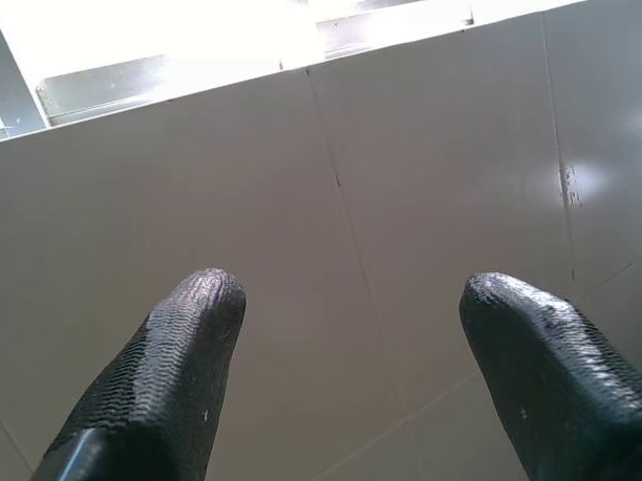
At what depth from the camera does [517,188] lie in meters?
0.324

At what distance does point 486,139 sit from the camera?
0.983 ft

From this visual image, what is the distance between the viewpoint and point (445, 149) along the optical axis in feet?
0.937

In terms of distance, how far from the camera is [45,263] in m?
0.197

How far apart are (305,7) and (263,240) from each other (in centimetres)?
16.5

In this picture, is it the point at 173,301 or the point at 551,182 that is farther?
the point at 551,182

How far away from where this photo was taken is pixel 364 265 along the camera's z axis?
27.4cm

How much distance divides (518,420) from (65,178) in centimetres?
20.1

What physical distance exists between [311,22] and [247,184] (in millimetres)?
137

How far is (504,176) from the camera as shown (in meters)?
0.315

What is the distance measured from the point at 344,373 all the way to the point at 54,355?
0.166 m

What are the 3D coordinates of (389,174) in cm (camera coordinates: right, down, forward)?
(4.3, -4.2, 27.0)

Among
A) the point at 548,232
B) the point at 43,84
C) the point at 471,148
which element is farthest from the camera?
the point at 548,232

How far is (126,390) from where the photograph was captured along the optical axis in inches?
2.34

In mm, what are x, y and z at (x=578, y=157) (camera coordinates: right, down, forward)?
(213, -69, 349)

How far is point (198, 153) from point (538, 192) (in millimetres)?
263

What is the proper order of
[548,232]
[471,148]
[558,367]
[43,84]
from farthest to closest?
1. [548,232]
2. [471,148]
3. [43,84]
4. [558,367]

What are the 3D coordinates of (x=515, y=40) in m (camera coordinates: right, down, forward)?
(0.136, -0.140, 0.294)

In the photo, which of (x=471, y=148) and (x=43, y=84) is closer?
(x=43, y=84)

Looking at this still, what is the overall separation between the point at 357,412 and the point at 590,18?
343 millimetres

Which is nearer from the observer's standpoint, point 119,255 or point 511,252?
point 119,255

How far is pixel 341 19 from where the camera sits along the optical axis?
1.064 ft

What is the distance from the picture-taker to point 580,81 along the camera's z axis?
33.2 centimetres
